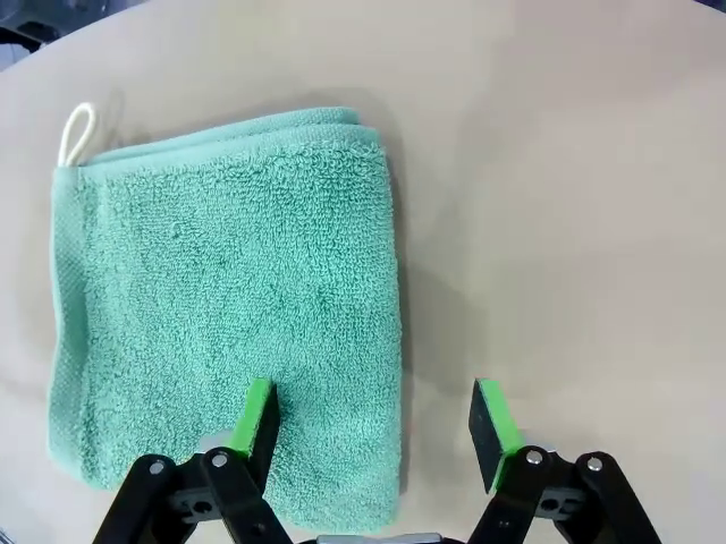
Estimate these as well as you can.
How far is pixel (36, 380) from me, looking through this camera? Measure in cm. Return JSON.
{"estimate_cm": 23.5}
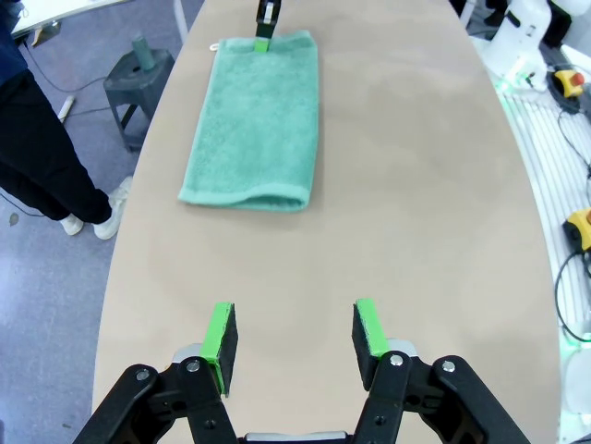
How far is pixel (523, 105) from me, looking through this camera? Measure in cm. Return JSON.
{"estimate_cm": 70.3}
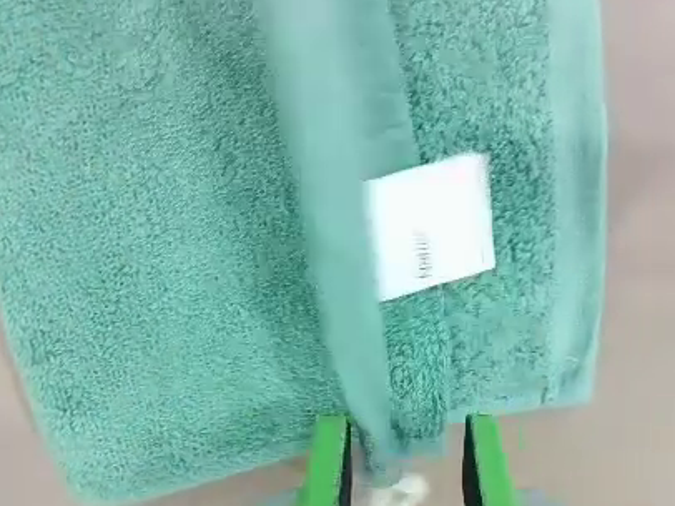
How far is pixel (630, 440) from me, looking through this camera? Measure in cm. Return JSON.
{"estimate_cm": 19.8}
